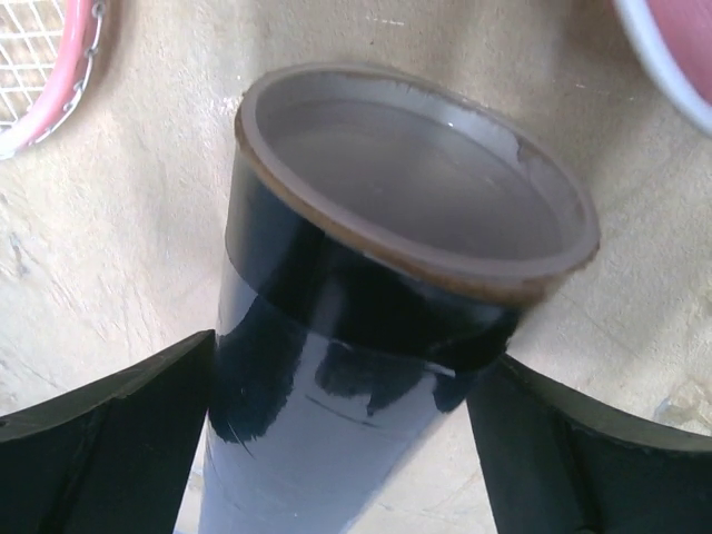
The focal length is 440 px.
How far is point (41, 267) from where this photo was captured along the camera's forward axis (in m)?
0.190

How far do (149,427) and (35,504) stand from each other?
3.0 cm

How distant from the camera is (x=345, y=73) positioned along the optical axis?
0.103 meters

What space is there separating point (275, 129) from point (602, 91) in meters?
0.074

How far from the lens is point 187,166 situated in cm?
13.6

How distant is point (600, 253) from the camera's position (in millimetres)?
120

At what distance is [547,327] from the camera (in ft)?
0.464

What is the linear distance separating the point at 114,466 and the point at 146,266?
0.108m

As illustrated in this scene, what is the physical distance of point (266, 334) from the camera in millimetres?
88

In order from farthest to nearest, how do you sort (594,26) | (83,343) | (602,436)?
(83,343) > (594,26) > (602,436)

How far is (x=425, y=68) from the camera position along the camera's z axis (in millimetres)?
101

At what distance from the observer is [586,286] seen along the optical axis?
12.8cm

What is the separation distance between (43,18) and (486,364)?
0.481 feet

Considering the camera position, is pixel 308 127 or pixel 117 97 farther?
pixel 117 97

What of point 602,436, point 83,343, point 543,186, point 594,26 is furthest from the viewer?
point 83,343

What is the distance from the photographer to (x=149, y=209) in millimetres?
152

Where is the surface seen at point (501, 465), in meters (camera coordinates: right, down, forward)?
(0.034, 0.048, 0.105)

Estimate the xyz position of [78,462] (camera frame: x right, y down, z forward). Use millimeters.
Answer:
(-46, 31, 70)

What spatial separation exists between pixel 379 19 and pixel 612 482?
100 mm

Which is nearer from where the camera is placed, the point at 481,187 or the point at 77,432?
the point at 77,432

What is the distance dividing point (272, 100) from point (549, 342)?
0.114m

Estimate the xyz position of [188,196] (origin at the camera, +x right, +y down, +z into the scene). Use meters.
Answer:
(-0.058, -0.025, 0.144)

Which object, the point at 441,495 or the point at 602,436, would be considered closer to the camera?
the point at 602,436
